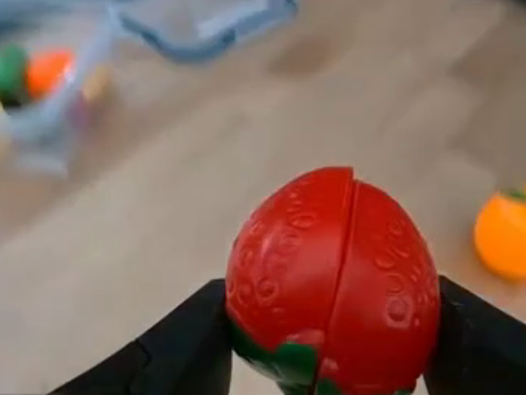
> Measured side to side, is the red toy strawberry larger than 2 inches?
no
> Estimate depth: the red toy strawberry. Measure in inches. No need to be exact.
3
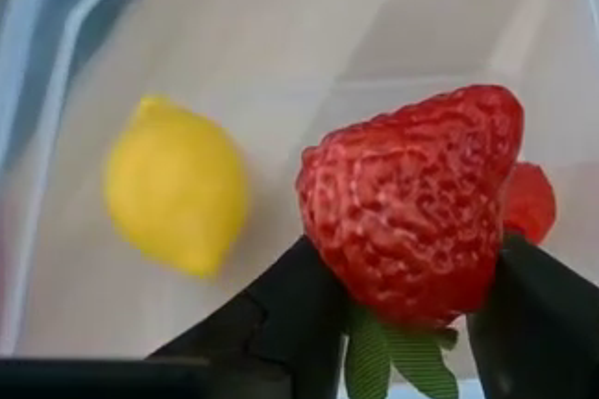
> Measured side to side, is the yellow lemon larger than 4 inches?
no
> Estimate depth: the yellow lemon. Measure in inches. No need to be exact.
7
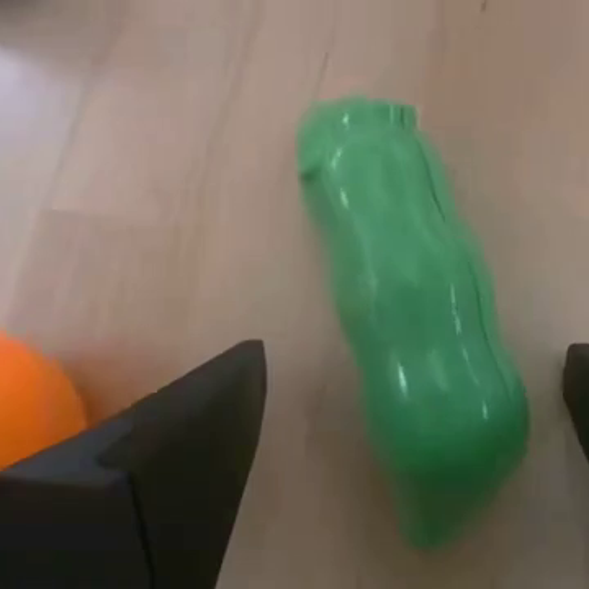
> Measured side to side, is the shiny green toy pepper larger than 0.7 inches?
yes
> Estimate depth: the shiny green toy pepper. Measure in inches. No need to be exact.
4
